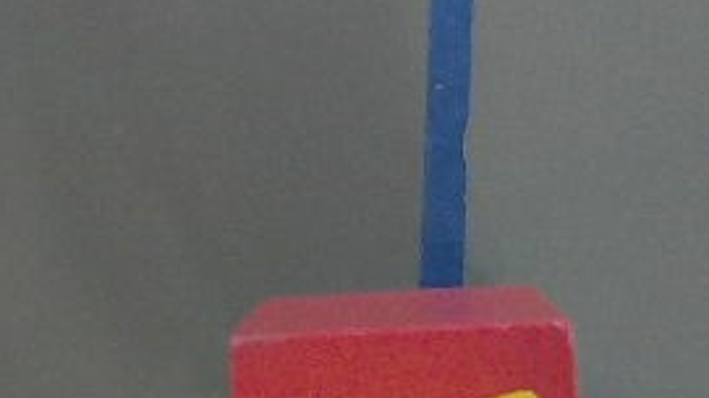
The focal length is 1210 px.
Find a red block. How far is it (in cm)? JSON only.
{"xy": [336, 365], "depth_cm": 17.8}
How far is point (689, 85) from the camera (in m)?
0.28
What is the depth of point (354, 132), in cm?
27.8
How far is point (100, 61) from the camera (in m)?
0.28
